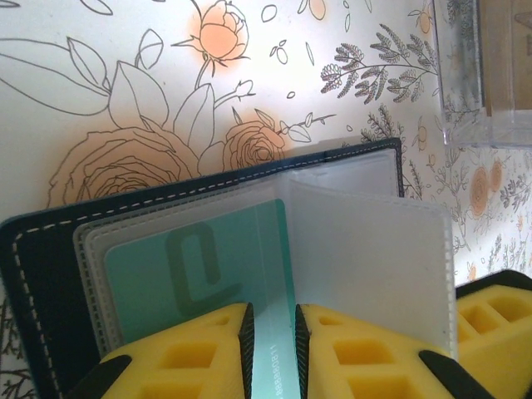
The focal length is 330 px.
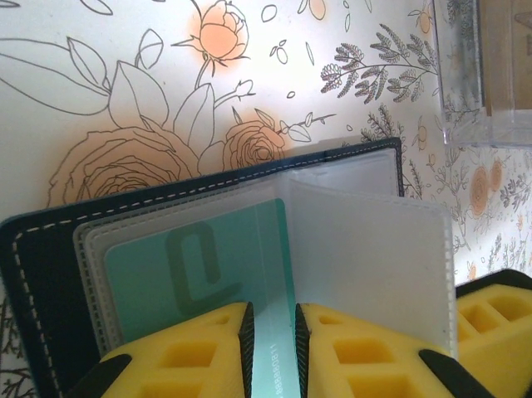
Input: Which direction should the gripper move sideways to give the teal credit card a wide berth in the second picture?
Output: right
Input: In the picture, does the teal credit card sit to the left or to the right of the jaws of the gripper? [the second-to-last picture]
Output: left
